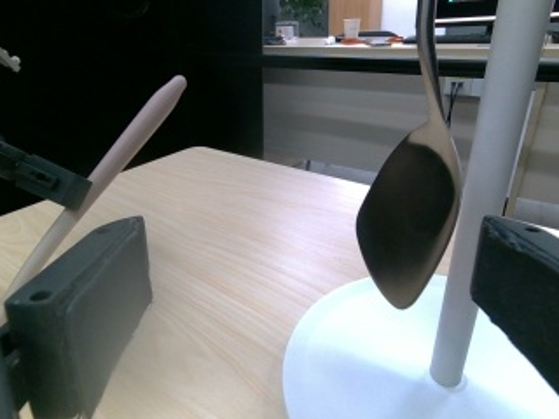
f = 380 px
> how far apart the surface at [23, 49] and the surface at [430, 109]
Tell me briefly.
Roughly 130.1 cm.
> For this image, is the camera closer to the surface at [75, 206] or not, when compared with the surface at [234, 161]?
Yes.
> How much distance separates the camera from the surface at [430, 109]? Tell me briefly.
Depth: 16.4 cm.
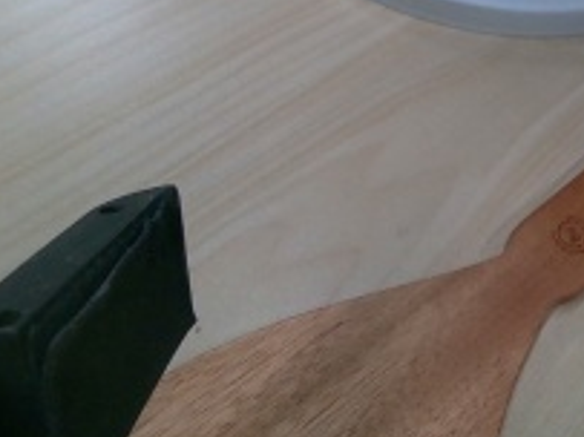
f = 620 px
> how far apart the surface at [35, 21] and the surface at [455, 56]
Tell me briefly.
Roughly 14.2 cm.
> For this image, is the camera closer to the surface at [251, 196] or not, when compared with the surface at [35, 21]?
Yes.
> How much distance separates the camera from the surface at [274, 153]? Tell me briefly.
Depth: 19.0 cm.
